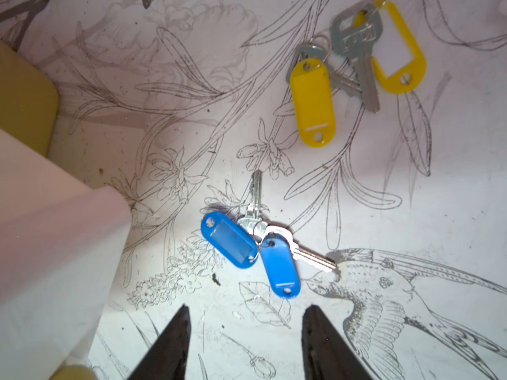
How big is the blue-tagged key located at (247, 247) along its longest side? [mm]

49 millimeters

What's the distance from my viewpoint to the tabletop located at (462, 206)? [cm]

13.5 centimeters

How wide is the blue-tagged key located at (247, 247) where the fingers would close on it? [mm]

24 millimeters

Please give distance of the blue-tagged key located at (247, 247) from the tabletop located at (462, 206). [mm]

133 millimeters

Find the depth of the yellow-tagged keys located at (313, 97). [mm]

141 millimeters

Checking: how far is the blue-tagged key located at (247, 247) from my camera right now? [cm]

17.3 centimeters

